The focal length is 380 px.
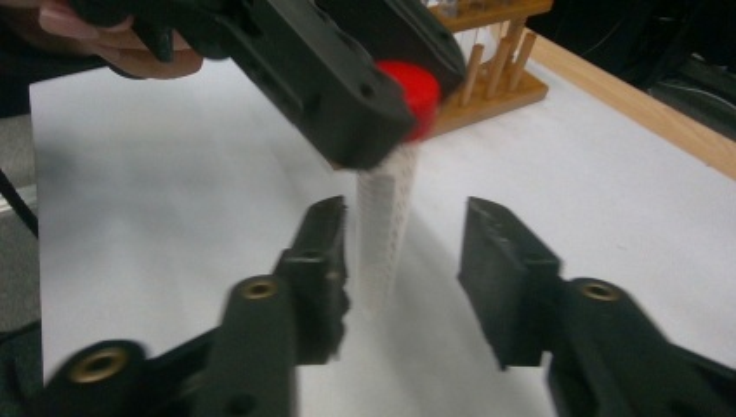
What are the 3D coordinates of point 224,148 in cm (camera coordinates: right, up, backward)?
(-12.2, 5.1, -32.2)

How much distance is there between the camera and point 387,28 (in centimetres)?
9.3

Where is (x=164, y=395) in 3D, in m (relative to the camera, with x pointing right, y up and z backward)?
(-0.032, -0.030, -0.060)

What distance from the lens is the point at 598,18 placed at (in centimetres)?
128.7

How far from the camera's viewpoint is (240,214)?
0.905ft

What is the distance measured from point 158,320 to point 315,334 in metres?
0.187

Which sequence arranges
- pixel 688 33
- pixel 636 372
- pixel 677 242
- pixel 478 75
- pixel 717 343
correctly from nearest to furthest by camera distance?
pixel 636 372 < pixel 717 343 < pixel 677 242 < pixel 478 75 < pixel 688 33

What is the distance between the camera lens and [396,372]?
0.209m

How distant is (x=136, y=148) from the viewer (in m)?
0.317

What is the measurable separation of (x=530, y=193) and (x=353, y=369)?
19.4cm

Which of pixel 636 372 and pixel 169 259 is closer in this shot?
pixel 636 372

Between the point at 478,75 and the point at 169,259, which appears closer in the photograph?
the point at 169,259

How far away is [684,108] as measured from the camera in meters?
1.476

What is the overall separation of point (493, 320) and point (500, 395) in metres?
0.149

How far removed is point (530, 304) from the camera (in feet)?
0.240

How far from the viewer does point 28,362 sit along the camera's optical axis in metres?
0.268

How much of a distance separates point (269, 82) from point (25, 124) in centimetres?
147.5
